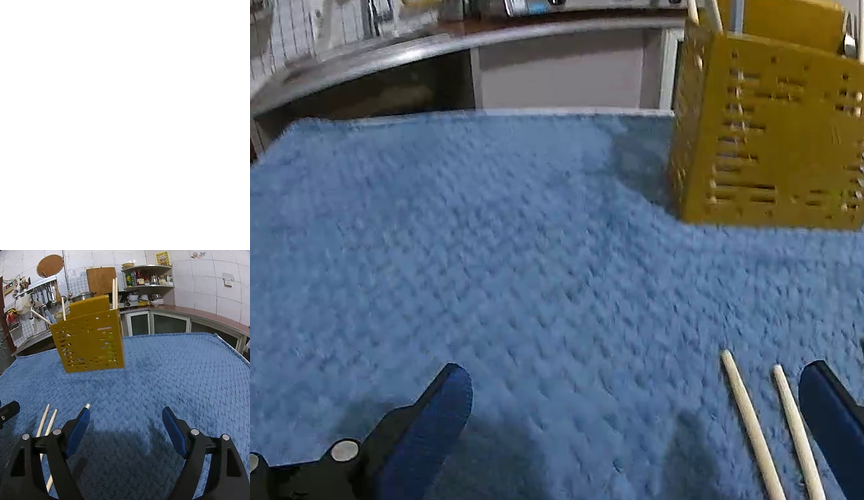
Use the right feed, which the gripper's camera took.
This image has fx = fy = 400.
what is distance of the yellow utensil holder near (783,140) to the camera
21.2 cm

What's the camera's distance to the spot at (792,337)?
18.0 cm

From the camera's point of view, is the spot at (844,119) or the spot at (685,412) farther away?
the spot at (844,119)

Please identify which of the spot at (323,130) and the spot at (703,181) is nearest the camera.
the spot at (703,181)

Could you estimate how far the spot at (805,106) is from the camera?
19.4 cm

